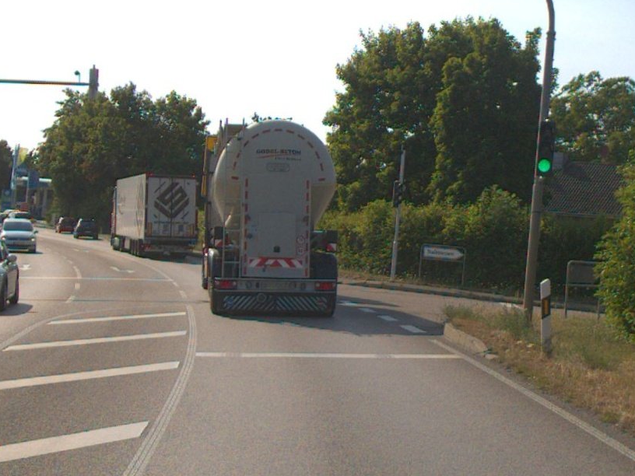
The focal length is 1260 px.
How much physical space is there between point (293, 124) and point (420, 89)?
93.1 feet

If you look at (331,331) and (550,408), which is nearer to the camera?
(550,408)

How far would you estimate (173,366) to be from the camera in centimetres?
1508

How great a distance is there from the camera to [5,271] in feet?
83.8

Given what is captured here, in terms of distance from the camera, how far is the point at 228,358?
53.5ft

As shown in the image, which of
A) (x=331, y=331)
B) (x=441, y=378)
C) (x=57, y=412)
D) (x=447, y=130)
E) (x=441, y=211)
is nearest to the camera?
(x=57, y=412)

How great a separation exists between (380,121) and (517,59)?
819cm

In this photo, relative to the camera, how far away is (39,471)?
8.18 meters

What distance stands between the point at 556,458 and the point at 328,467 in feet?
5.71

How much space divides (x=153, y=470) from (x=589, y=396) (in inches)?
213

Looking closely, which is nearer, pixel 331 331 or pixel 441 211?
pixel 331 331

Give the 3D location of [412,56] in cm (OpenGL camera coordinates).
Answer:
(420, 762, -5527)

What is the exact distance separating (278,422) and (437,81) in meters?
43.2

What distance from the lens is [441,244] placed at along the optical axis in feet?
143

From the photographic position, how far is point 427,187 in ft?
161

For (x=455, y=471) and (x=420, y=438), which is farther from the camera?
(x=420, y=438)

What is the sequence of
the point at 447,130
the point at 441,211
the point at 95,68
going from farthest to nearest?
the point at 447,130 > the point at 441,211 > the point at 95,68

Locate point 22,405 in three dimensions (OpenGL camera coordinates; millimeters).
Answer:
(-2673, -1449, -11440)

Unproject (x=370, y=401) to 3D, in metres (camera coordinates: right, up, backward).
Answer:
(0.51, -1.50, -12.07)

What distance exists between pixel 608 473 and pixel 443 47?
46259mm

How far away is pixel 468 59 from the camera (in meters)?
49.0

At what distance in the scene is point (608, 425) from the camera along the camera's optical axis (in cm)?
1082

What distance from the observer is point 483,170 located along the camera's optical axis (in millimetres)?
46657
